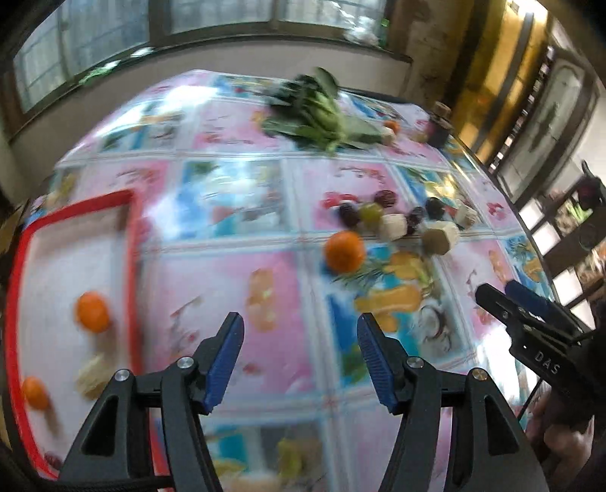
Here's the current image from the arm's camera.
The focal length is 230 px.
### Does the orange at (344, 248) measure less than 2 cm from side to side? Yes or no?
No.

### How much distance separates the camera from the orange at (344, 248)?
176 mm.

